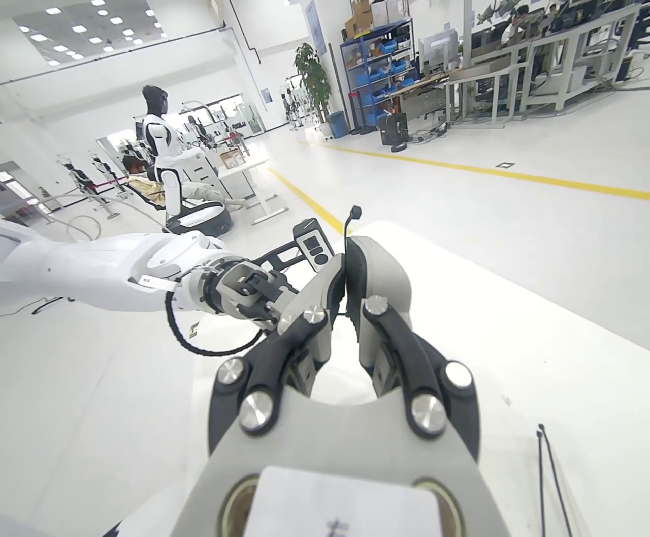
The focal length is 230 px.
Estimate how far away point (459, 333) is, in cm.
36.9
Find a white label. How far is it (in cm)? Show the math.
Location: (294, 502)
Opposite edges: (253, 501), (436, 501)
Span in the image = 436 - 253 = 183 px
Real span ≈ 3.6 cm
Distance = focal length × real span / span in the image = 230 × 3.6 / 183 = 4.5 cm
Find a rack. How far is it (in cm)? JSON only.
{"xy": [359, 62], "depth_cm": 413.2}
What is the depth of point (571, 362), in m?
0.299
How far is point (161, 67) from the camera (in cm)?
473.1
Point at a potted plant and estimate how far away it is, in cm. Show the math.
Location: (307, 64)
Opposite edges: (304, 87), (326, 77)
Span in the image = √((326 - 304)² + (87 - 77)²) = 24 px
Real span ≈ 51.3 cm
Distance = focal length × real span / span in the image = 230 × 51.3 / 24 = 491.6 cm
